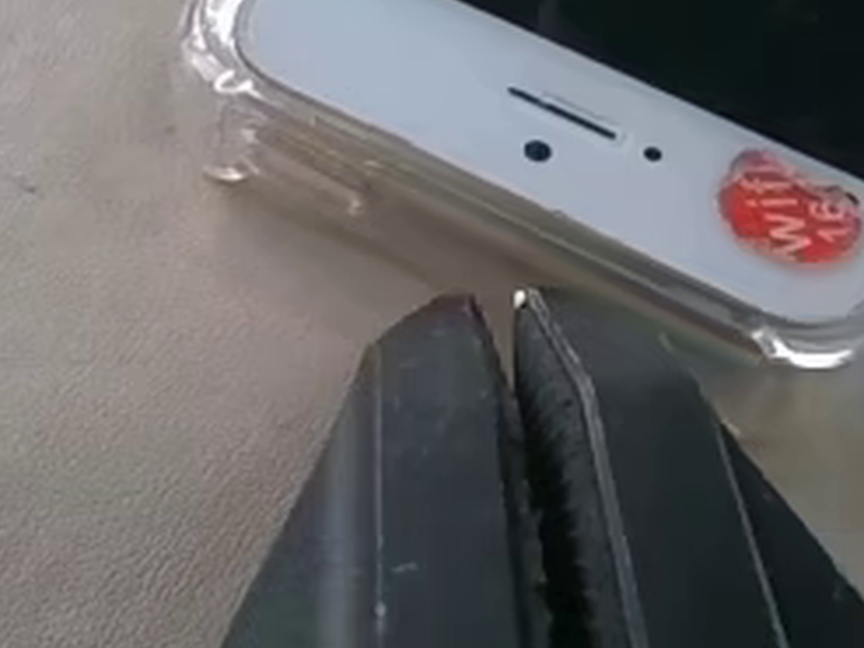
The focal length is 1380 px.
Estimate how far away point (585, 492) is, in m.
0.072
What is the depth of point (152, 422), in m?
0.099
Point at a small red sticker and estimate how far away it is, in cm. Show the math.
Location: (795, 218)
Opposite edges: (726, 183), (854, 247)
Apparent size = √((854 - 726)² + (247 - 183)²) = 143 px
Actual size ≈ 1.1 cm
Depth = focal length · actual size / apparent size = 1380 · 1.1 / 143 = 10.6 cm
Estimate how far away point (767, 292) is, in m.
0.100
